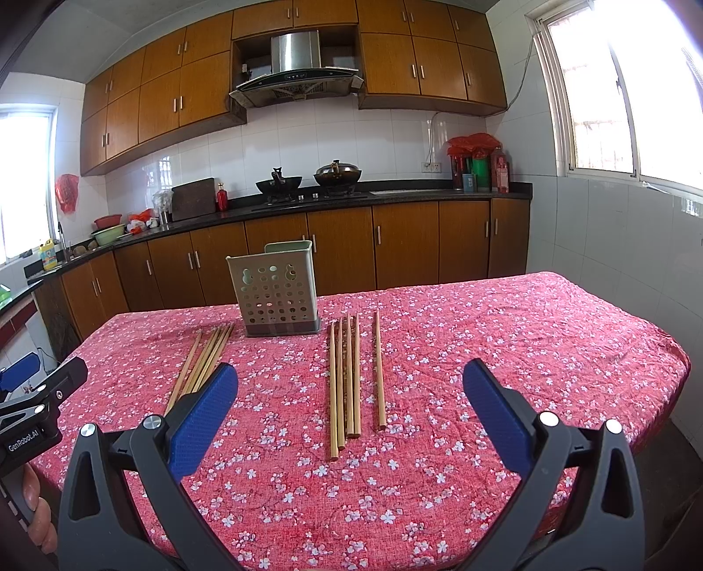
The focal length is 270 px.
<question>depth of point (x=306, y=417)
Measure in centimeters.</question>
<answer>26.7 centimeters</answer>
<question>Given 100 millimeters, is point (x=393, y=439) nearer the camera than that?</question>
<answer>No</answer>
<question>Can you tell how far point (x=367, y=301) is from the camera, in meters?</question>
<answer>0.540 meters</answer>
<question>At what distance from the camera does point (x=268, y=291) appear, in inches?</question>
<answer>16.0 inches</answer>
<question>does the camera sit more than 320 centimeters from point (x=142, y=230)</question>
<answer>No</answer>
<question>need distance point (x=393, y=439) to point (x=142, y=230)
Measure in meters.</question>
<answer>2.453 meters</answer>
